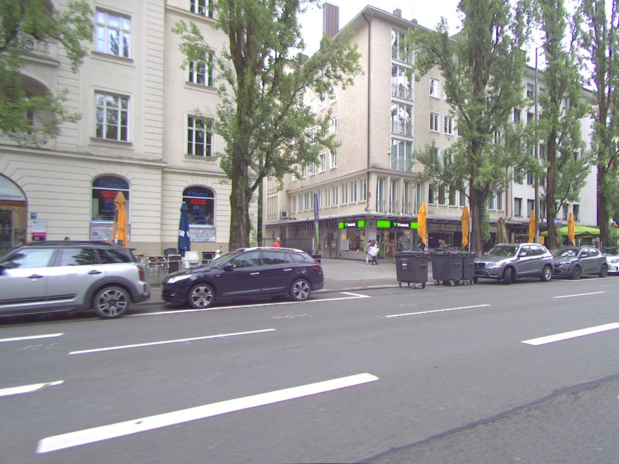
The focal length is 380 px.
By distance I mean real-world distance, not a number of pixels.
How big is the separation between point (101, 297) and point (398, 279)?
9985 mm

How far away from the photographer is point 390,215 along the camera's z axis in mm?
28769

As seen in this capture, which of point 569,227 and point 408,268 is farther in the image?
point 569,227

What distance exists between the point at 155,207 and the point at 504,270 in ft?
55.3

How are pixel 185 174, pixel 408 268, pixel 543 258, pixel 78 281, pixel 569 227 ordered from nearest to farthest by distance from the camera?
pixel 78 281
pixel 408 268
pixel 543 258
pixel 185 174
pixel 569 227

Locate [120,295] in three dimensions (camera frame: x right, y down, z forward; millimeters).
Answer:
(-4056, 1325, 8432)

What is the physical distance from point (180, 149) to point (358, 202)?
13.3 metres

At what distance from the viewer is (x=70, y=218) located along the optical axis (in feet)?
60.5

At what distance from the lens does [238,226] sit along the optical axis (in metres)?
15.6

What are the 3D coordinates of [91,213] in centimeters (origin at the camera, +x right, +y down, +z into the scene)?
(-1061, -87, 1920)

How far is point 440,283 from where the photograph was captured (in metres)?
14.5

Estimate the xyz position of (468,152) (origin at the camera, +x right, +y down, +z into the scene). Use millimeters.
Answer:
(9766, -4659, 22880)

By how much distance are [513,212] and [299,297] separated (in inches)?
1280

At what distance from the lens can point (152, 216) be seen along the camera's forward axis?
20.1m

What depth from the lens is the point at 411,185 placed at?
29.7 meters

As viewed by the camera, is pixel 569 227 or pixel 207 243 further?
pixel 569 227

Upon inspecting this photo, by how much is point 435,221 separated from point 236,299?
23.8 metres

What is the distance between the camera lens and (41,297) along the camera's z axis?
306 inches

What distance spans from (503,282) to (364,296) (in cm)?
729

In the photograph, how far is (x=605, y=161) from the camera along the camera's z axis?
29.0 meters

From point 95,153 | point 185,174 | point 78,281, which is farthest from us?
point 185,174

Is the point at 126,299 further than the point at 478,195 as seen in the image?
No

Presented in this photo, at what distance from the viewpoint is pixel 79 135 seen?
61.2ft
